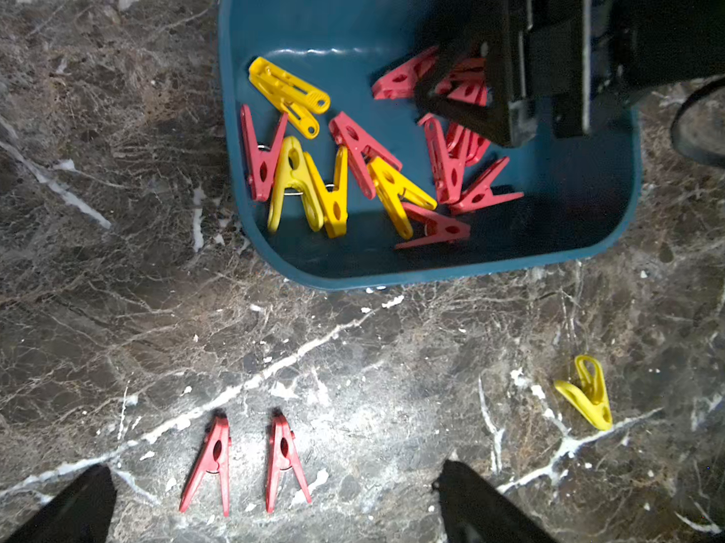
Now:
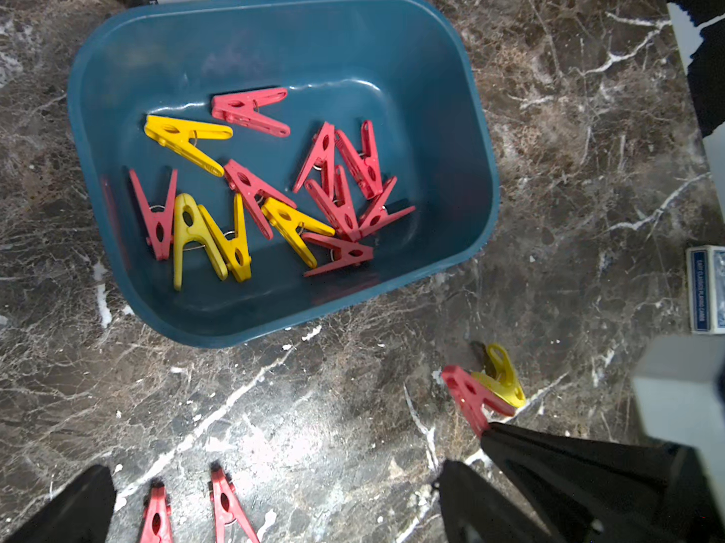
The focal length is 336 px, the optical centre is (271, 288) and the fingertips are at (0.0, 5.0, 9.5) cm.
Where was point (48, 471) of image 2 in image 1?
[125, 376]
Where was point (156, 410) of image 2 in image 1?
[231, 342]
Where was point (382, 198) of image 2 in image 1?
[489, 178]
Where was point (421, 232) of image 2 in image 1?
[528, 222]
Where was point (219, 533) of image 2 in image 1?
[273, 477]
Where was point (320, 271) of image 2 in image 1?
[411, 245]
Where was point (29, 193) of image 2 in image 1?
[146, 107]
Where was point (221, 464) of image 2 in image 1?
[283, 411]
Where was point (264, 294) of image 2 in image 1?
[353, 253]
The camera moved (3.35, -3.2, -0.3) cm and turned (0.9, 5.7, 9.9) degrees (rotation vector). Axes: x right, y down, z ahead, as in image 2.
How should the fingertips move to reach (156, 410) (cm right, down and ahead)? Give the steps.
Same point in image 1: (231, 342)
Lens distortion: small, but non-square pixels can throw off triangulation
Depth ≈ 21.9 cm
Right of the camera ≈ -7.5 cm
Down from the camera ≈ 7.5 cm
Offset = (right, down, depth) - fingertips = (-7.5, 7.5, 21.9) - (0.0, 5.0, 9.5) = (-7.5, 2.5, 12.4) cm
Between the fingers? no
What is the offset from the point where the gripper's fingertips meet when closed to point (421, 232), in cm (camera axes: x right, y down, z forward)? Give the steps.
Same point in image 1: (528, 222)
Lens distortion: small
Without the rotation = (528, 222) rotated by (-0.9, -5.7, -9.9) degrees = (465, 194)
Shift in x = 465 - 421 = 44 px
Pixels from centre = 465 - 271 = 194 px
Depth = (focal length · move right - pixels from centre · move ahead) / shift = (336 · 3.35 - 194 · (-0.3)) / 44 = (1125.6 - (-58.2)) / 44 = 1183.8 / 44 = 26.9 cm
Right of the camera ≈ 12.1 cm
Down from the camera ≈ -4.2 cm
Offset = (right, down, depth) - fingertips = (12.1, -4.2, 26.9) - (0.0, 5.0, 9.5) = (12.1, -9.2, 17.4) cm
Between the fingers? no
